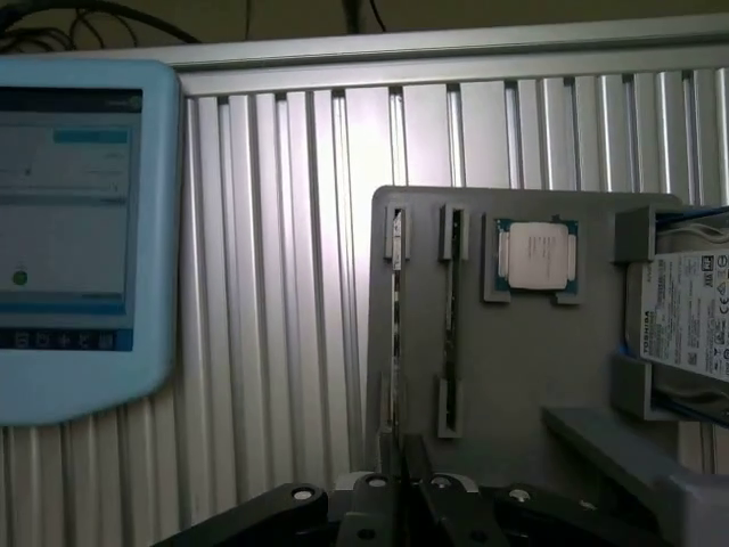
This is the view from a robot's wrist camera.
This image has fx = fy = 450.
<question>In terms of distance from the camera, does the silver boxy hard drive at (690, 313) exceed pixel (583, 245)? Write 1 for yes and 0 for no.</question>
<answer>0</answer>
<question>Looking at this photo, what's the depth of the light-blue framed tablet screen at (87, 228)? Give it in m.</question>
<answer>0.278 m</answer>
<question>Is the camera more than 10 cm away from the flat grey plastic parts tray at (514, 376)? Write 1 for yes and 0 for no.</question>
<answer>1</answer>
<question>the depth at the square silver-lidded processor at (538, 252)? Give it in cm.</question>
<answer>28.4 cm</answer>
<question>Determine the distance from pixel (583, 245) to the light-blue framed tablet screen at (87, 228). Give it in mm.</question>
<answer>315 mm</answer>
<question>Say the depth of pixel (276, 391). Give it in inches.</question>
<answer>12.1 in</answer>
